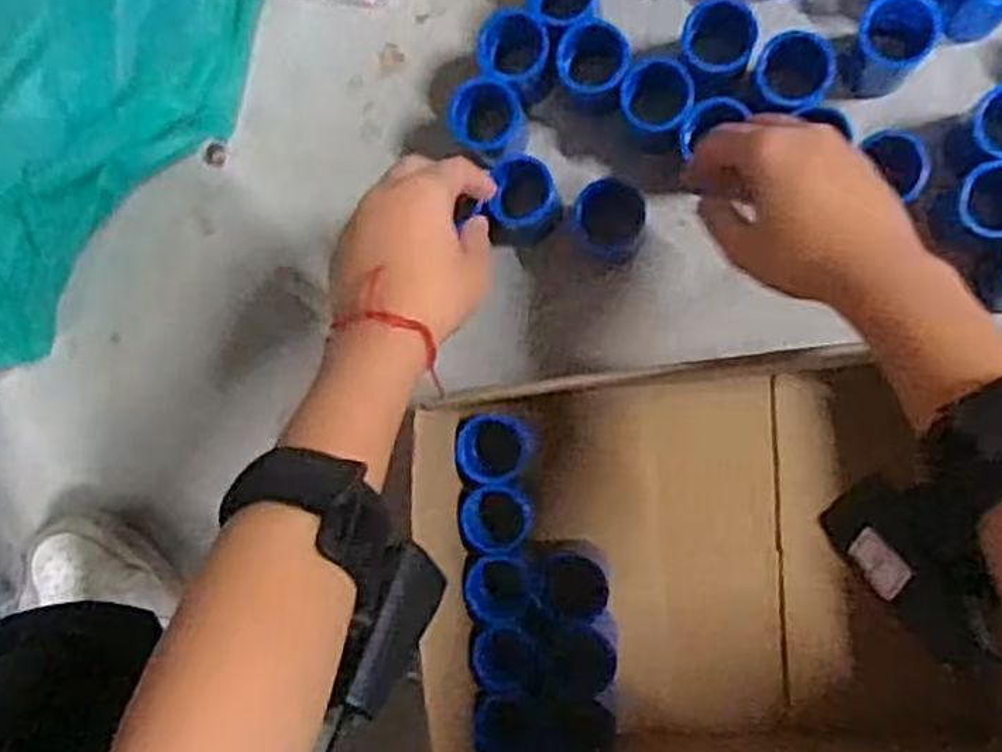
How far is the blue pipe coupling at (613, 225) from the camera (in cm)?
54.8
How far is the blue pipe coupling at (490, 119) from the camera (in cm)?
55.3
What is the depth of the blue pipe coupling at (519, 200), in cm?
55.3
